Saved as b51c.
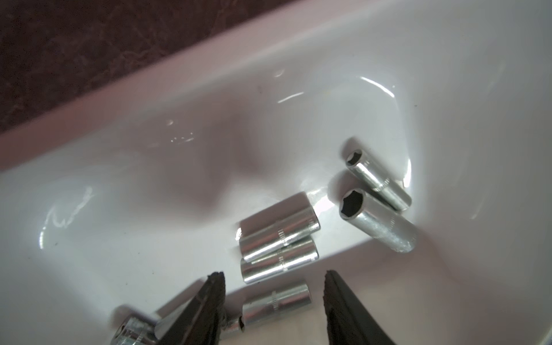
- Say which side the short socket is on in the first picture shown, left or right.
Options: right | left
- right
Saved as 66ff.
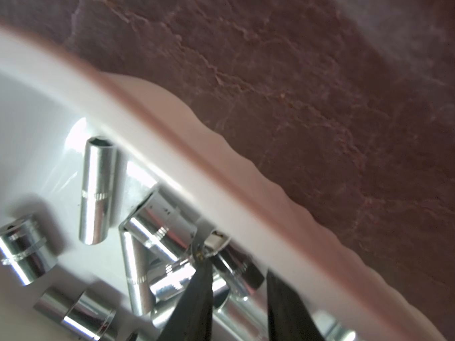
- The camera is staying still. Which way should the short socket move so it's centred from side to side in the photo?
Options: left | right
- right
